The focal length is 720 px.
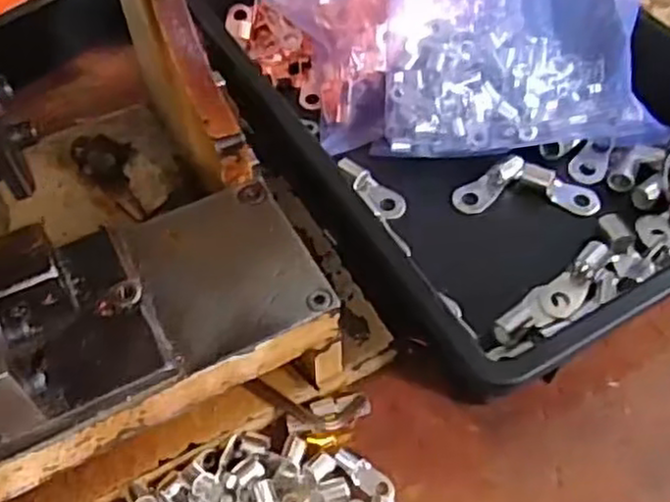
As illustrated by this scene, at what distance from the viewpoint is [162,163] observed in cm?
44.8

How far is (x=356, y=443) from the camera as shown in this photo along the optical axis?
364 millimetres

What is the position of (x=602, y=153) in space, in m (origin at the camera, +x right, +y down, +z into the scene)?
(0.171, -0.063, 0.462)

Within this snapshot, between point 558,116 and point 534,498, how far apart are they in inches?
9.07

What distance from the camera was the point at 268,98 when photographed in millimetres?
418

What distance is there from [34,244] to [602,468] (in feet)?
0.932

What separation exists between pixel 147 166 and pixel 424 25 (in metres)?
0.202

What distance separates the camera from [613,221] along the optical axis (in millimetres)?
419

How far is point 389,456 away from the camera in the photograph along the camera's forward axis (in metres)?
0.360

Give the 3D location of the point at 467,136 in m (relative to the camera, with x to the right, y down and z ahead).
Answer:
(0.081, -0.071, 0.443)

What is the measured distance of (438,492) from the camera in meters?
0.350

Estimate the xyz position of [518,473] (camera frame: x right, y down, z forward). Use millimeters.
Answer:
(89, 109, 357)

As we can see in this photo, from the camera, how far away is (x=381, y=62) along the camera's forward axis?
1.514 feet

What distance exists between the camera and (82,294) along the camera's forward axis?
305 millimetres

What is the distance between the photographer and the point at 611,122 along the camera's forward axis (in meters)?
0.446

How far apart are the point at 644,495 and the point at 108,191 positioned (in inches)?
13.30

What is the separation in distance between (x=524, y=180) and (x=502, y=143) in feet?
0.088

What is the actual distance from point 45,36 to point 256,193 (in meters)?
0.342
